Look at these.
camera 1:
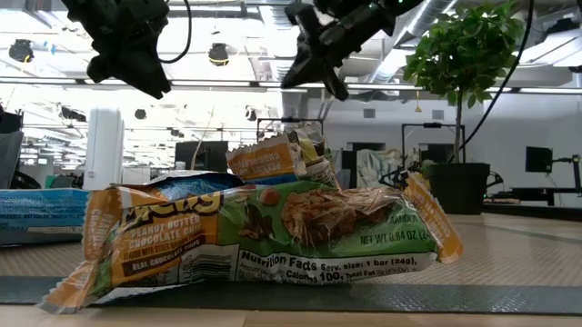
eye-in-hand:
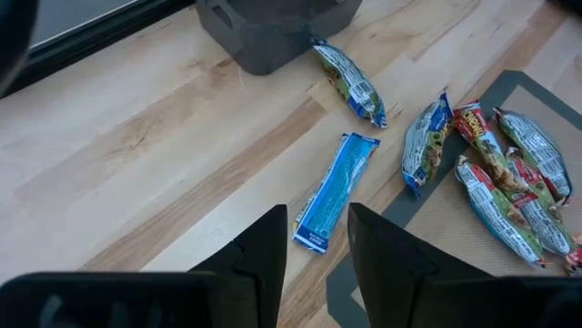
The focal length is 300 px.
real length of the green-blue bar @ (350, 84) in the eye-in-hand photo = 0.137 m
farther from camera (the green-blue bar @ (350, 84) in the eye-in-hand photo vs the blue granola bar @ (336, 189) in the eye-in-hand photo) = The green-blue bar
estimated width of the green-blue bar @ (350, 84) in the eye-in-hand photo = 0.034 m
